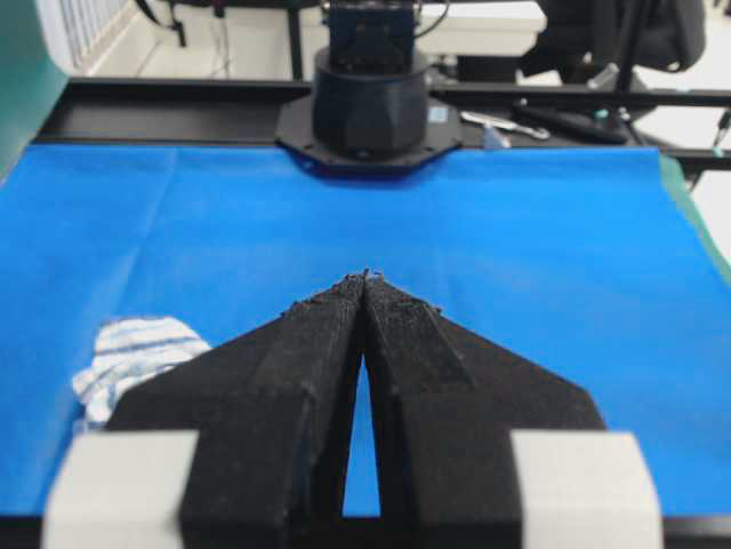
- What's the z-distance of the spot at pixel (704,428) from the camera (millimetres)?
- about 89 mm
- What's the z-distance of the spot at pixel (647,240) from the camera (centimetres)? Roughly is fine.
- about 66 cm
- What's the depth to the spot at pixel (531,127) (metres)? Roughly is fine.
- about 0.89 m
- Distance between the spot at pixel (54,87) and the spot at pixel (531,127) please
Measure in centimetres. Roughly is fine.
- about 60 cm
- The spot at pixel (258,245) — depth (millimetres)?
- about 649 mm
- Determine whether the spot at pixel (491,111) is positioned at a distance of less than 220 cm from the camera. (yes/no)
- yes
